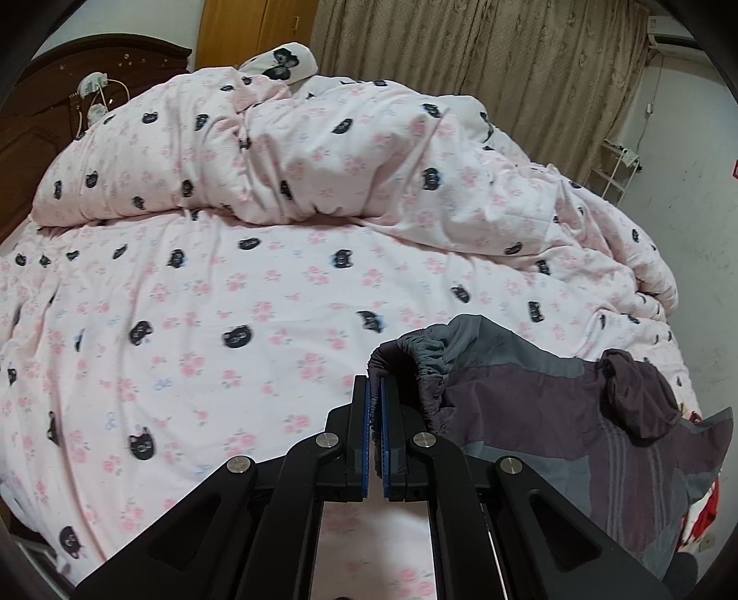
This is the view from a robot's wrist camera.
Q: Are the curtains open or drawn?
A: Drawn
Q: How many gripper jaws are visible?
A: Two jaws
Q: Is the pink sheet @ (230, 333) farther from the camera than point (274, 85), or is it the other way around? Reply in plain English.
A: Point (274, 85) is further.
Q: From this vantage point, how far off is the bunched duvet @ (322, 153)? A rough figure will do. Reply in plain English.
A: Estimated at 12 inches.
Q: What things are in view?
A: A bed with patterned bedding, a bunched duvet, a grey and purple garment, a wooden headboard, curtains, a wall-mounted air conditioner and a black gripper.
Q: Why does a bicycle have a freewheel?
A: It lets the rear wheel keep turning while the rider stops pedalling.
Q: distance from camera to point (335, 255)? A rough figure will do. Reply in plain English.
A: About 15 inches.
